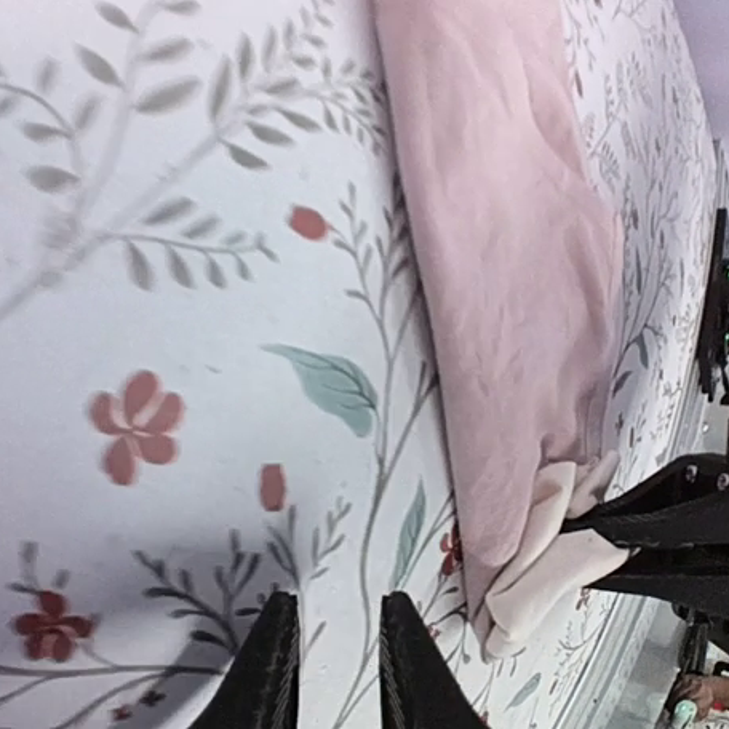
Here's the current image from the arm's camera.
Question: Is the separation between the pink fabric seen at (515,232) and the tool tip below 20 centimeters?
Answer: Yes.

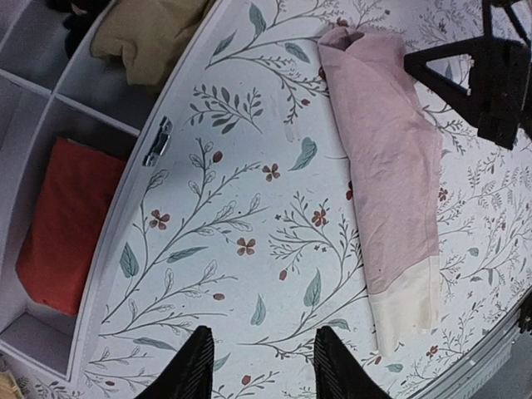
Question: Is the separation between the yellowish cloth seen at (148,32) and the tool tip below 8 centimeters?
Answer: No.

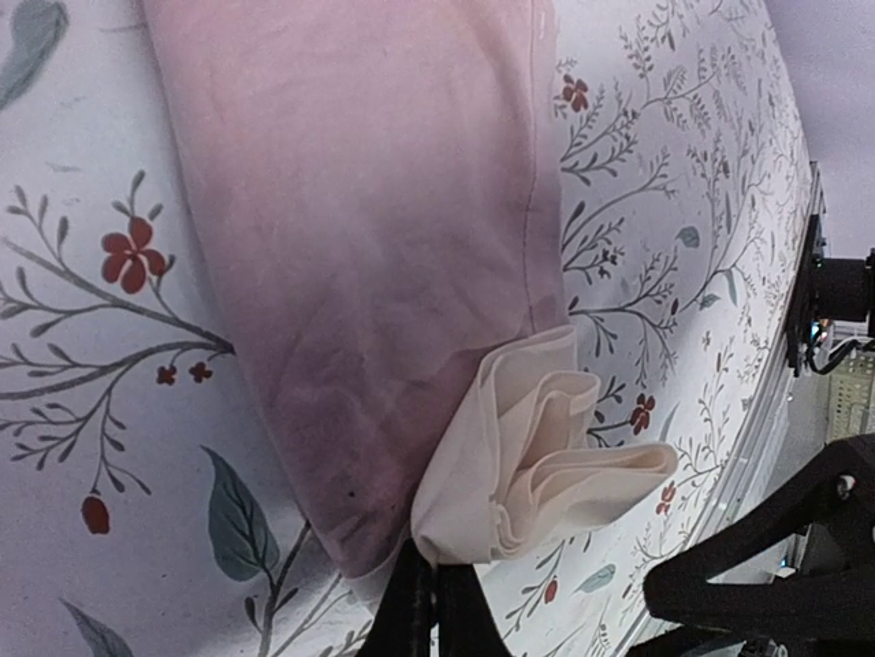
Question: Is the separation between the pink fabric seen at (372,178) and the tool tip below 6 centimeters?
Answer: No.

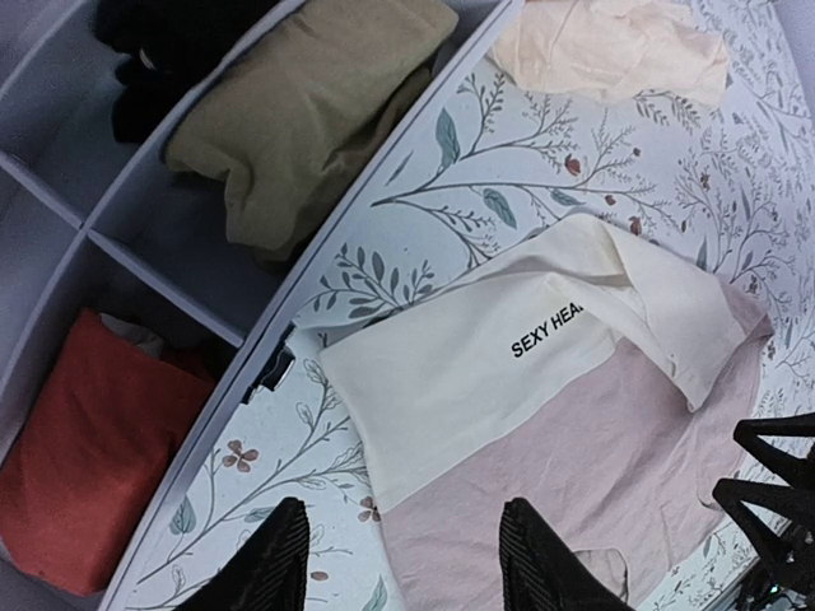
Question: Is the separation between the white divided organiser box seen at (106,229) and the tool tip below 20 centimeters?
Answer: Yes.

